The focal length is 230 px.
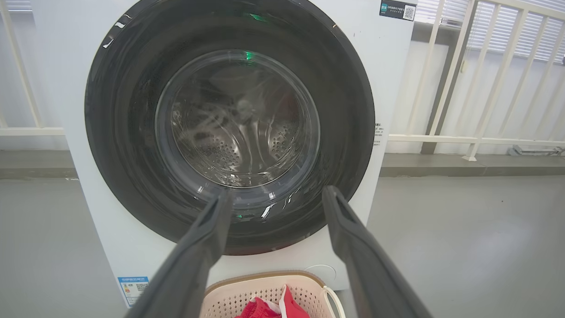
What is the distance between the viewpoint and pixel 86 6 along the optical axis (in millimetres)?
324

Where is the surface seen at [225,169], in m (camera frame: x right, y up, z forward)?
(-0.122, -0.023, 0.480)

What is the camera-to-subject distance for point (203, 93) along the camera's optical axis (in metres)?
0.424

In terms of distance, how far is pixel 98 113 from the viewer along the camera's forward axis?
358 millimetres

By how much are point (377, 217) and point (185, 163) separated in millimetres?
919

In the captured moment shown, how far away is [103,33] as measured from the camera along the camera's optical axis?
0.339 meters

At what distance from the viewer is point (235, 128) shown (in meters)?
0.455

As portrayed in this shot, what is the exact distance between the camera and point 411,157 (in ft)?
4.963

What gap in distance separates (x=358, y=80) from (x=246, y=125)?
0.224m

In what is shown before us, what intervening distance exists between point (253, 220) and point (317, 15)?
1.276 feet

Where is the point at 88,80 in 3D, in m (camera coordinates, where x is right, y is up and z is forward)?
(-0.305, 0.123, 0.346)

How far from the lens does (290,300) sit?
500 mm

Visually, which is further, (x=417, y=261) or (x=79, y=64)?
(x=417, y=261)

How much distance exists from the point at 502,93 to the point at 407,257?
137.9 centimetres

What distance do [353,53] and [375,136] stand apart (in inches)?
6.30

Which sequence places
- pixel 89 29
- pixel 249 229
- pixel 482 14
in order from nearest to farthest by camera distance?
pixel 89 29
pixel 249 229
pixel 482 14

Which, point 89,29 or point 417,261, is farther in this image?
point 417,261

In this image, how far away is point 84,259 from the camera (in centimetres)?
63.9

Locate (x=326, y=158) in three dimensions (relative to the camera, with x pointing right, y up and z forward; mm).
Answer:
(91, 1, 457)

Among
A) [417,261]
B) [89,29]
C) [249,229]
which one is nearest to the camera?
[89,29]

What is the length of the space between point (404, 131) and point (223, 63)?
4.453ft

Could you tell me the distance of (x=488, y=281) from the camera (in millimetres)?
741

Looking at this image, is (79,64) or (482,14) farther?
(482,14)
